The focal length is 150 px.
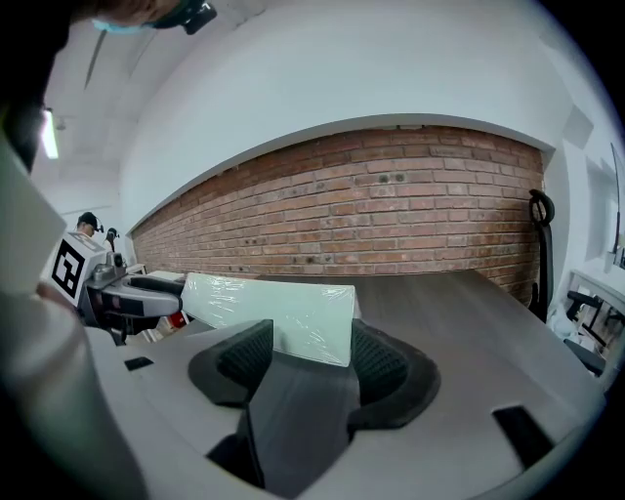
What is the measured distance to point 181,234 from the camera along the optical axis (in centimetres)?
112.8

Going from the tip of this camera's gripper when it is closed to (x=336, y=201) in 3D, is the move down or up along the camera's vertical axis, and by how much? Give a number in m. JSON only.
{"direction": "up", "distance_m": 0.259}

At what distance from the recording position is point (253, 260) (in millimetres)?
892

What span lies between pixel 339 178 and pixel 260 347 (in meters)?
0.69

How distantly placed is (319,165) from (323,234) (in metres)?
0.34

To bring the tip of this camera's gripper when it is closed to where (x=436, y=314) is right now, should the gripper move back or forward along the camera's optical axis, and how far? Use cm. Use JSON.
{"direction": "forward", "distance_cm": 23.5}

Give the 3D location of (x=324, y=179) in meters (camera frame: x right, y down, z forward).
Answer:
(0.066, -0.313, 0.656)

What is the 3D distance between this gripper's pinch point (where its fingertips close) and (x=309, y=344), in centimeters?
2.2

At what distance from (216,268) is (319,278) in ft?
2.75

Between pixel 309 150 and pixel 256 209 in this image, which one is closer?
pixel 309 150

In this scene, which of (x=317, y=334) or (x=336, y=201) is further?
(x=336, y=201)

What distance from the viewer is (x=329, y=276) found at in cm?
74.7

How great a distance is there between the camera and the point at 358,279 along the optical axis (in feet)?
2.19

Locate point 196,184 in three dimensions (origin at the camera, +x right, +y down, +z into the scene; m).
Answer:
(-0.810, -0.439, 0.850)

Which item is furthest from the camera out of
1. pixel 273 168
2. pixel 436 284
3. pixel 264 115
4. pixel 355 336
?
pixel 273 168

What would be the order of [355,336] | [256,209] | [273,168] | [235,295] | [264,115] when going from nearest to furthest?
[355,336] < [235,295] < [264,115] < [273,168] < [256,209]

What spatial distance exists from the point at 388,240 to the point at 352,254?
18.1 centimetres

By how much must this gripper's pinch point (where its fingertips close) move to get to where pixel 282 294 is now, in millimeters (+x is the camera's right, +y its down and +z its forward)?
(-15, -15, 3)

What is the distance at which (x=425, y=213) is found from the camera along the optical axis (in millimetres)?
550

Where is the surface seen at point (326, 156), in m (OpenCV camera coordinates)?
(0.075, -0.417, 0.627)

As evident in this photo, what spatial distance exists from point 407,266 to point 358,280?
247 mm

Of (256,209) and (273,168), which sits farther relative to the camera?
(256,209)

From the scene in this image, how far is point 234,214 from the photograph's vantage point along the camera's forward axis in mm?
862

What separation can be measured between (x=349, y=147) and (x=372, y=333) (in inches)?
28.68

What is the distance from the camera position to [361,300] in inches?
19.93

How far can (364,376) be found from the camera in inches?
2.54

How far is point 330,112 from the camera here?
45.4 cm
